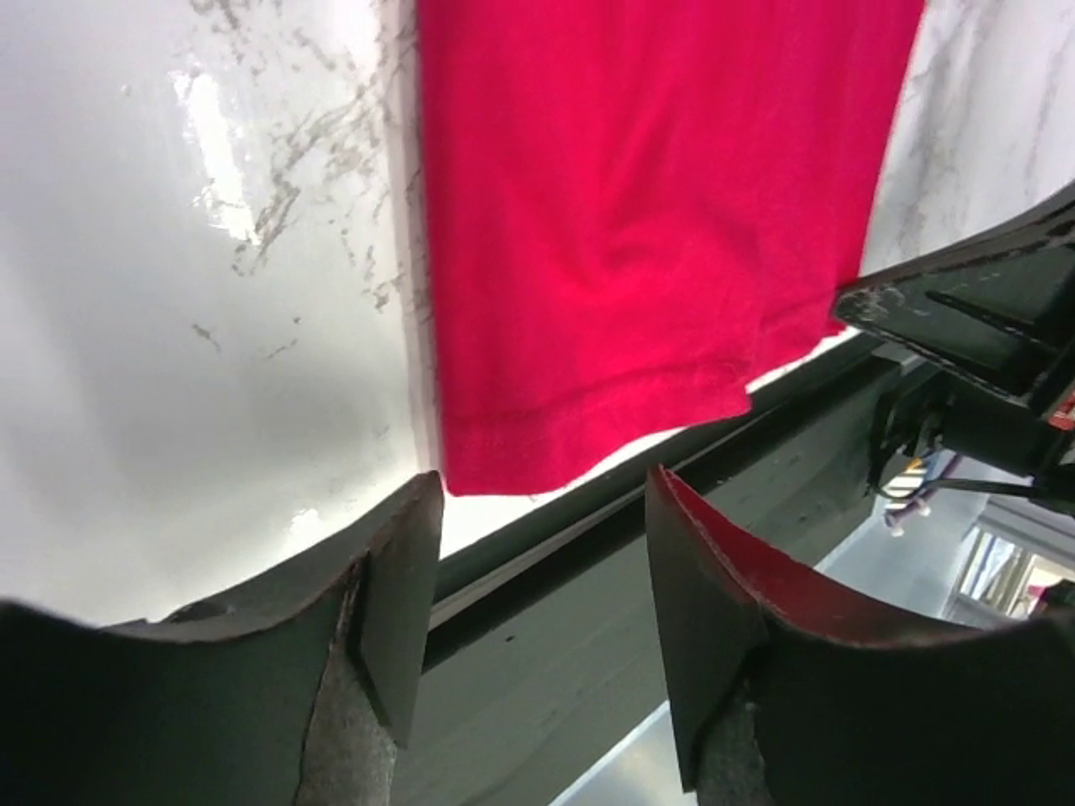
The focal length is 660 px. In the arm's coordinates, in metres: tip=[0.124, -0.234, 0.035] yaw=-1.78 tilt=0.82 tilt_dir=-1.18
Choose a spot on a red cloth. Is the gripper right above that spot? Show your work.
Red cloth: at (650, 172)
Where the gripper would land: (482, 452)
Error right in the image ≈ 0.062 m
Error up in the image ≈ 0.061 m
Image right, in the arm's axes = (cos(yaw), sin(yaw)) = (cos(-1.78), sin(-1.78)) = (-0.208, -0.978)
Image up, in the arm's axes = (-sin(yaw), cos(yaw)) = (0.978, -0.208)
Move = error right × image right + error up × image up = 0.062 × (-0.208, -0.978) + 0.061 × (0.978, -0.208) = (0.047, -0.073) m
New position = tip + move = (0.124, -0.234) + (0.047, -0.073) = (0.171, -0.307) m
Distance to move = √(0.047² + (-0.073)²) = 0.087 m
Lined up (within 0.02 m)? 0.087 ≥ 0.02, so no
